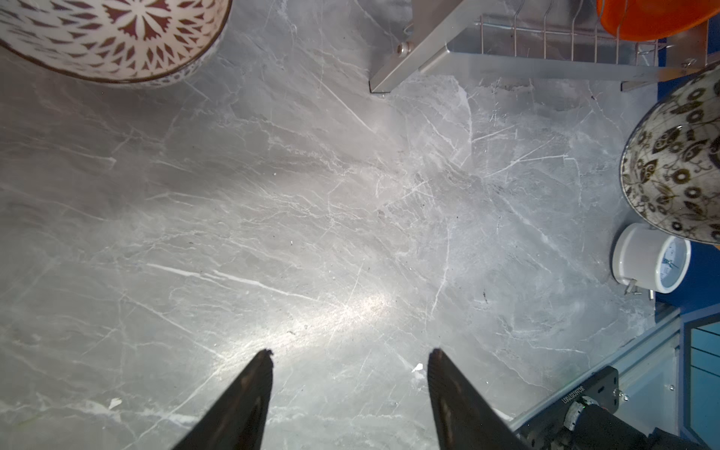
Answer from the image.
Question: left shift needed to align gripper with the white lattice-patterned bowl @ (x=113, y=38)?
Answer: yes

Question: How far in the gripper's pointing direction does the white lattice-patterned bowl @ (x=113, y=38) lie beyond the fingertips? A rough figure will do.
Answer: around 11 centimeters

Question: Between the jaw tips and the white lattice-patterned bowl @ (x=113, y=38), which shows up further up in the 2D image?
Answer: the white lattice-patterned bowl @ (x=113, y=38)

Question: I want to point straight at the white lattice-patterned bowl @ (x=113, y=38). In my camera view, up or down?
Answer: up

